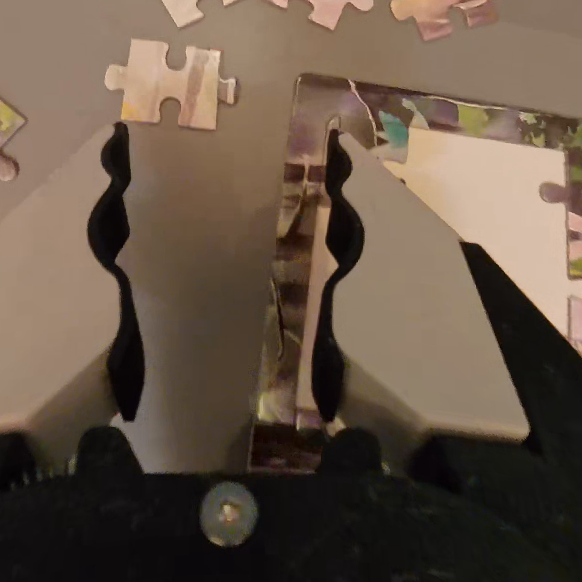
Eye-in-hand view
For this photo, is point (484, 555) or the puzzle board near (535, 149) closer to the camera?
point (484, 555)
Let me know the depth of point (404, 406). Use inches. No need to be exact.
3 inches
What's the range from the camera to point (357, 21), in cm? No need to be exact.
17 centimetres
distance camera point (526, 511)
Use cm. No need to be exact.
6 centimetres
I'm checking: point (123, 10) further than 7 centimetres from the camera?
yes
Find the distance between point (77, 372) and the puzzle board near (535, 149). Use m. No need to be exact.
0.18 metres
